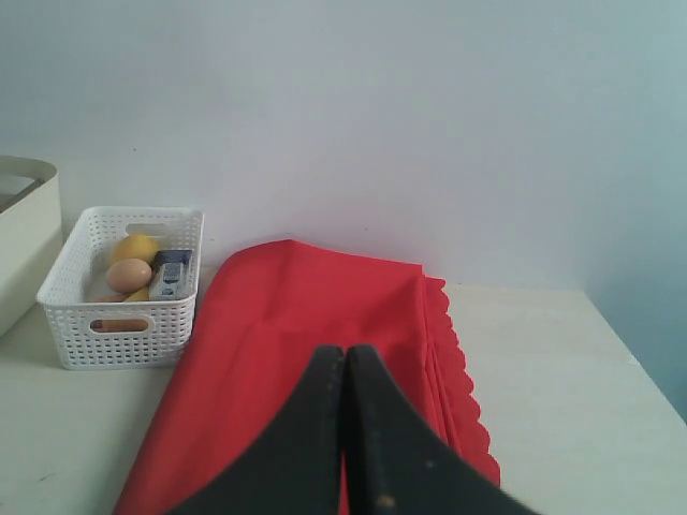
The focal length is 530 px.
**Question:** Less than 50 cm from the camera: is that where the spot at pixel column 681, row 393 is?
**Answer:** no

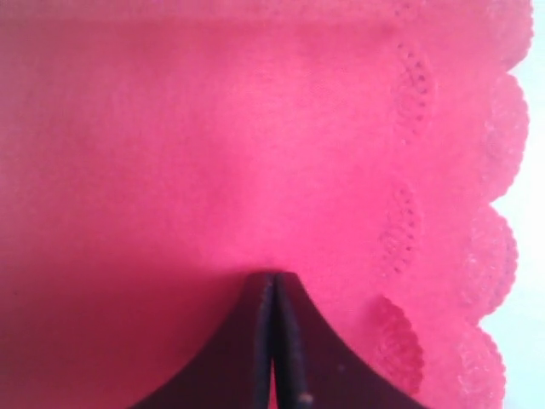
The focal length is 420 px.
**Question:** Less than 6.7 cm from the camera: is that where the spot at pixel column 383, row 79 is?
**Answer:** no

